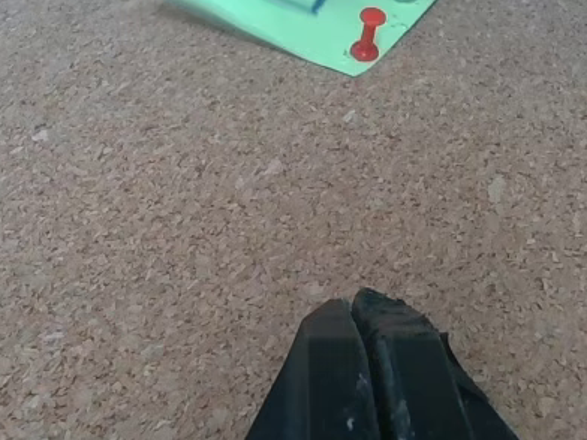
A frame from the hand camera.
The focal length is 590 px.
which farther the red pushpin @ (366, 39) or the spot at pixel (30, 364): The red pushpin @ (366, 39).
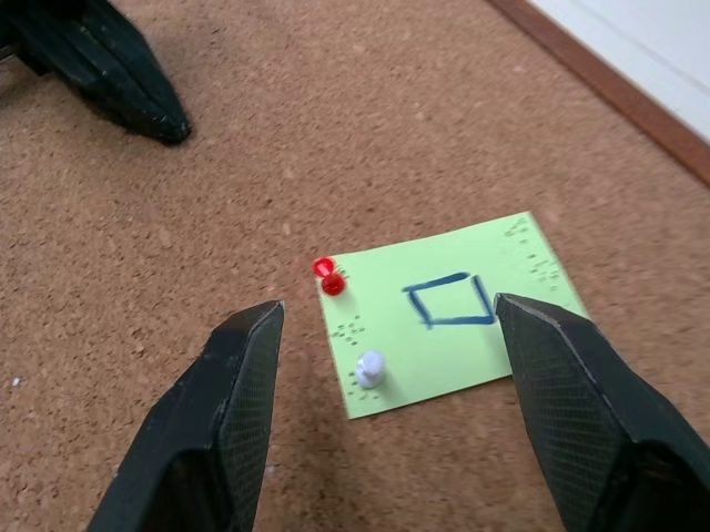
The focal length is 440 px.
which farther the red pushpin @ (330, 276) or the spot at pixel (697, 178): The spot at pixel (697, 178).
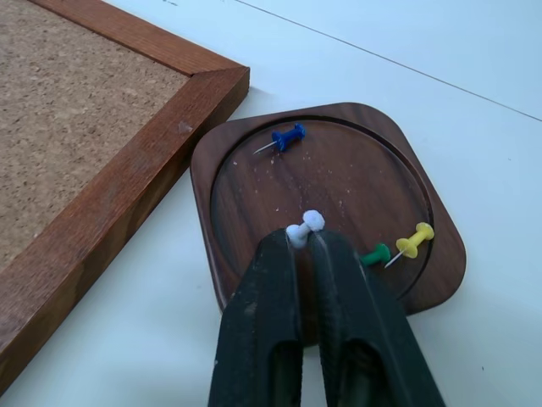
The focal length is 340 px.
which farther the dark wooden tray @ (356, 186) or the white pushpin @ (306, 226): The dark wooden tray.
